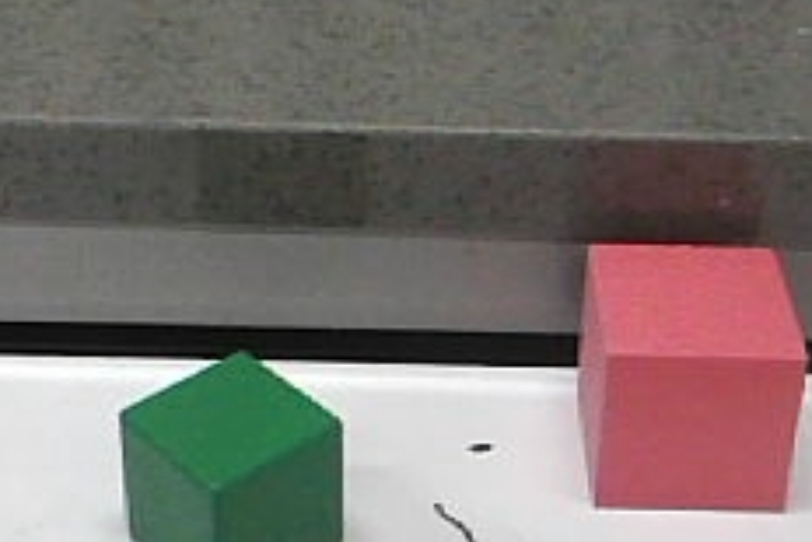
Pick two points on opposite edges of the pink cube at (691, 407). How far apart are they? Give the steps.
Real size ≈ 8.1 cm
Edge pixels: (689, 504), (696, 245)
Size in pixels = √((696 − 689)² + (504 − 245)²) = 259 px
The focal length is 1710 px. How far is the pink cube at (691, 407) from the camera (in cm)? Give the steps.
Distance = focal length × real size ÷ size in pixels = 1710 × 8.1 ÷ 259 = 53.5 cm
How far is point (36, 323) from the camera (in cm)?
60.8
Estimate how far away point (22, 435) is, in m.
0.57
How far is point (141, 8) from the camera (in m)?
0.63
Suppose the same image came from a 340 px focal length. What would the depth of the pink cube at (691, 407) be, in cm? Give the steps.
Distance = focal length × real size ÷ size in pixels = 340 × 8.1 ÷ 259 = 10.6 cm
